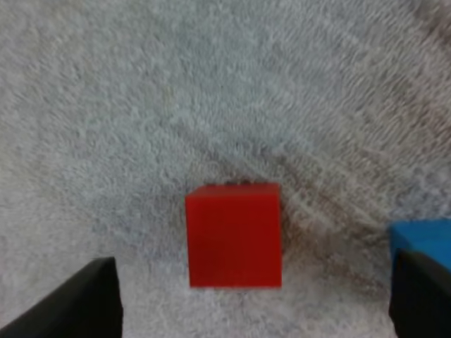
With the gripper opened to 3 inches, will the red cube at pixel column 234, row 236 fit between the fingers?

yes

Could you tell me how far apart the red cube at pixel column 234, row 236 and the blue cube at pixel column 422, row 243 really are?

approximately 7.8 centimeters

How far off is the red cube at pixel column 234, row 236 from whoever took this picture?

approximately 17.0 centimeters

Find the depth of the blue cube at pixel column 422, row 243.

approximately 17.7 centimeters

